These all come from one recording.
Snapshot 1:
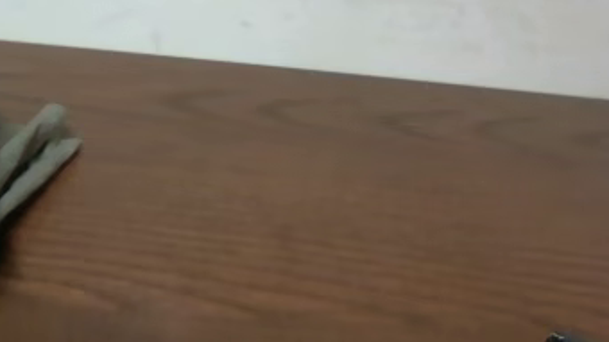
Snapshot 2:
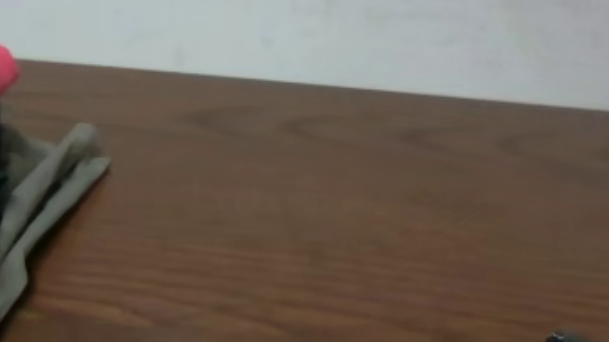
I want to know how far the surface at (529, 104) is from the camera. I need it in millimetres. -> 652
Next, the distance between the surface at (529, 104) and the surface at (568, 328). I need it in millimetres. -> 343
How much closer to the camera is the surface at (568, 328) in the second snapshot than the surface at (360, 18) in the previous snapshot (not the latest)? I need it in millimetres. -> 227
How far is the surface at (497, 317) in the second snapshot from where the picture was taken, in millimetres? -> 363
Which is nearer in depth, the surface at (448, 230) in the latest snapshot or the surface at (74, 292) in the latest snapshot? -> surface at (74, 292) in the latest snapshot
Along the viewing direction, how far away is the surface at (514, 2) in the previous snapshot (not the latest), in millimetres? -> 600
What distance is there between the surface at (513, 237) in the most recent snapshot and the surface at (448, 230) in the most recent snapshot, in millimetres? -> 48
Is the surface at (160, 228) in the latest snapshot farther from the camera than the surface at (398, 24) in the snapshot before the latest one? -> Nope
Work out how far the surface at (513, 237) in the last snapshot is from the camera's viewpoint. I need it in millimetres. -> 437
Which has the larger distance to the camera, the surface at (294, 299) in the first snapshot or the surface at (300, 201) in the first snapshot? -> surface at (300, 201) in the first snapshot
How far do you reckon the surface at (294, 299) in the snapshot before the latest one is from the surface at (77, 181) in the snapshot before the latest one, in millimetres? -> 176
